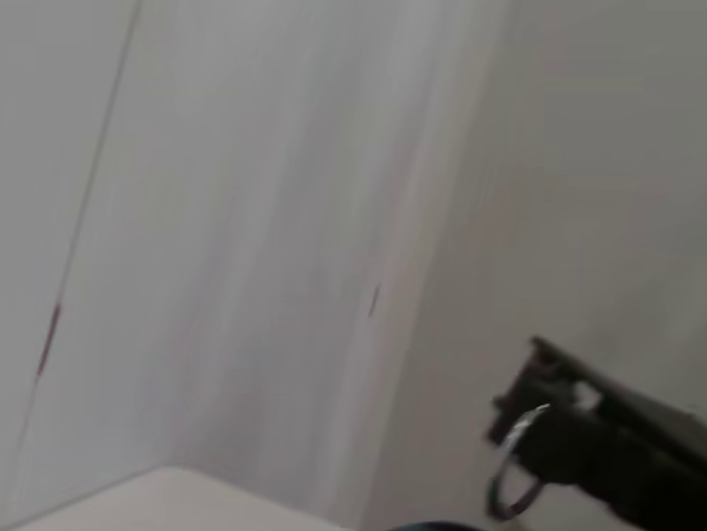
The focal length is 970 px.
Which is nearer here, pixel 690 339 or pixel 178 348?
pixel 178 348

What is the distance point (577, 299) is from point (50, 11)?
3.906 feet

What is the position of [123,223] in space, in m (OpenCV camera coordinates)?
(-0.144, -0.026, 0.602)

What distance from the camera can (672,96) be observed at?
1503mm

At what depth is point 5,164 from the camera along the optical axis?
47.9 centimetres

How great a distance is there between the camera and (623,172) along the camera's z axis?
1.521 m

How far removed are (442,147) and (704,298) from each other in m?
0.471

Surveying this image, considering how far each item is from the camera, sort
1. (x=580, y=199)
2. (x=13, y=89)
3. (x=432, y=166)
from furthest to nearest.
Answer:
1. (x=580, y=199)
2. (x=432, y=166)
3. (x=13, y=89)

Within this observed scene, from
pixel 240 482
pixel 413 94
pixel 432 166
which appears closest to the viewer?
pixel 240 482

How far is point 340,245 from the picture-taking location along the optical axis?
41.45 inches

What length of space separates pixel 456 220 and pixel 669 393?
0.420 meters

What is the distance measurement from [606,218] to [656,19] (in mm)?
317

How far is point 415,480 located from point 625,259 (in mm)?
491

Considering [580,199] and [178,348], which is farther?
[580,199]

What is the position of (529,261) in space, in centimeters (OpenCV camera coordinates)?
(28.2, -0.7, 155.9)

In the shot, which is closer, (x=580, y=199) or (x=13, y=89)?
(x=13, y=89)

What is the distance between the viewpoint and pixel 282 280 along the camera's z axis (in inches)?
35.74

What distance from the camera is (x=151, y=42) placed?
0.572 m

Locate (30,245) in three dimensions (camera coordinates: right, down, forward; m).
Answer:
(-0.173, -0.011, 0.519)

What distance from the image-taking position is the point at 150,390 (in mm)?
710

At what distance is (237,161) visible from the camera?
733mm

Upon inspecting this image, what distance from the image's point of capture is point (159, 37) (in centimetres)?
57.8

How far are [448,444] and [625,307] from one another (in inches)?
14.02
